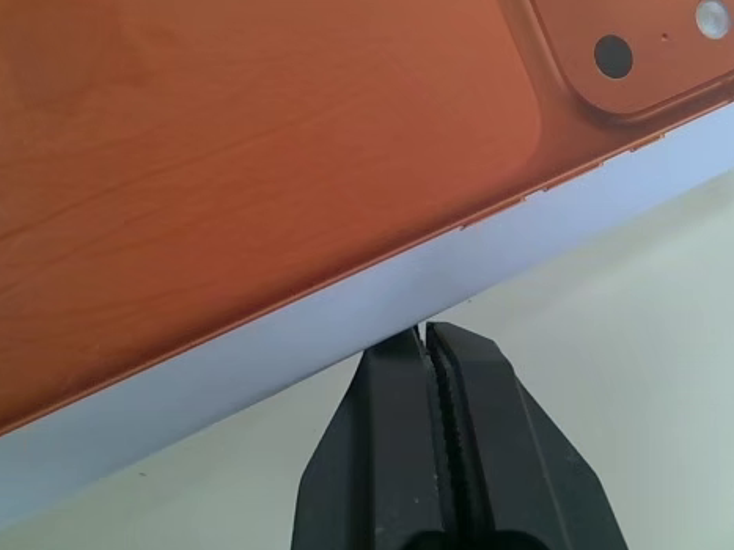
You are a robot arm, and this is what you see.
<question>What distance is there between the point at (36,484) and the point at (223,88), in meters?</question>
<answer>about 0.060 m</answer>
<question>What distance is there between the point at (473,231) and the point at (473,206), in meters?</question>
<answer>about 0.012 m</answer>
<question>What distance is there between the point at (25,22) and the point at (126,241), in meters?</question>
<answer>about 0.034 m</answer>
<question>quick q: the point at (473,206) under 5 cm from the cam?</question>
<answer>no</answer>
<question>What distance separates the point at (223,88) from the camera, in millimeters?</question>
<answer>about 92 mm</answer>
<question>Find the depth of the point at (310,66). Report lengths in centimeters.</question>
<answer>about 9.4 cm</answer>
